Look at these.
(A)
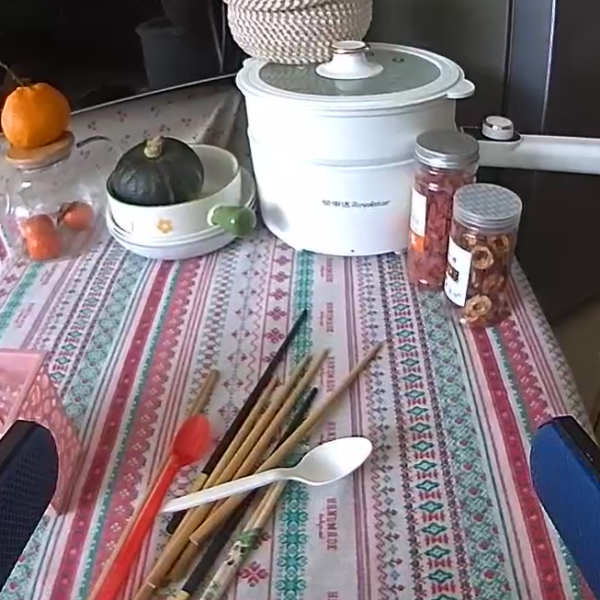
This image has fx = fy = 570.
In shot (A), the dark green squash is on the left.
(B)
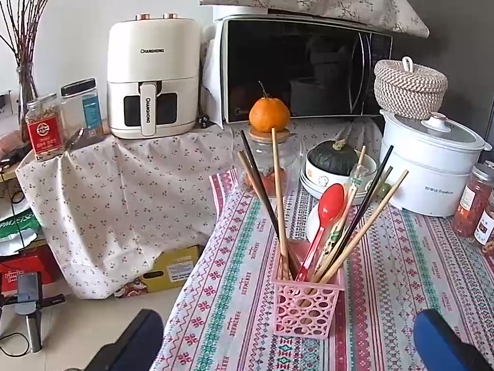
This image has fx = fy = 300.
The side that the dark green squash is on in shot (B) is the right.
